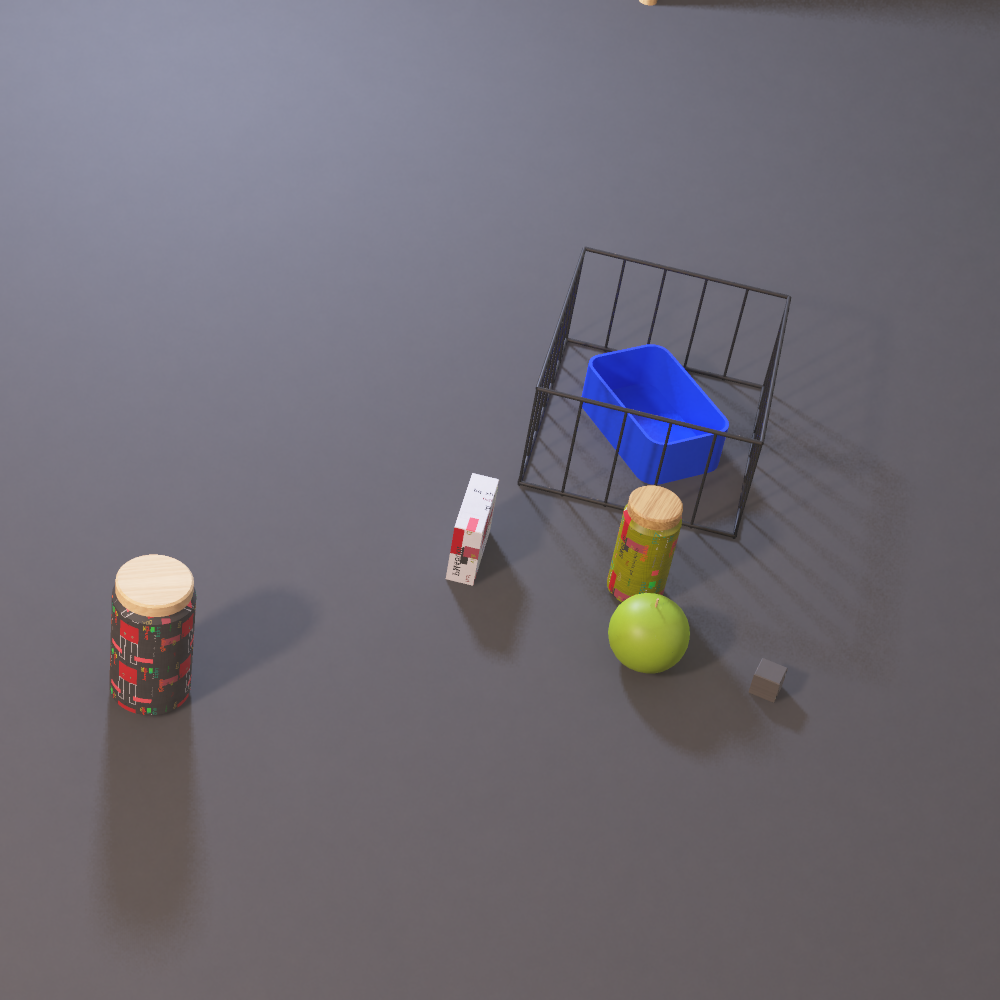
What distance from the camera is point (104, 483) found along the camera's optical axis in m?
2.24

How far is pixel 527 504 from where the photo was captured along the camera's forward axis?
2306 mm

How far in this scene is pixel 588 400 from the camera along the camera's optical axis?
7.328 ft

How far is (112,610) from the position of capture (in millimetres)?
1938

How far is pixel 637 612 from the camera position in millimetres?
2097

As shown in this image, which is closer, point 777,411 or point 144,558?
point 144,558

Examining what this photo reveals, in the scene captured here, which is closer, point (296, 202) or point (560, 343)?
point (560, 343)

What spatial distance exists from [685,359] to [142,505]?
690mm

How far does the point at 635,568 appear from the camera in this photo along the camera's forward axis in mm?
2167

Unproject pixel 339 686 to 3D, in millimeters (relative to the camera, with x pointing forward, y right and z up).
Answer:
(2064, -157, -182)

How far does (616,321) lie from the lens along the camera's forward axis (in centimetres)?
258.5

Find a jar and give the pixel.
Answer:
(645, 543)

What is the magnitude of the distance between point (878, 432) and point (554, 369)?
392mm

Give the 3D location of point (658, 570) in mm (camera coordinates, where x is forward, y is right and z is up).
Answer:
(2170, 163, -72)

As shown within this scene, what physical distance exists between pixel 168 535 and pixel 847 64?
1469mm

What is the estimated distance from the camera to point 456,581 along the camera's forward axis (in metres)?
2.20

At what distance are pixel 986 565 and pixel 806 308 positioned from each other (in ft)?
1.56

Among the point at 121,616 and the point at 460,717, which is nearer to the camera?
the point at 121,616

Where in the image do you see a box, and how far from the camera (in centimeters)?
(472, 529), 215.0 centimeters
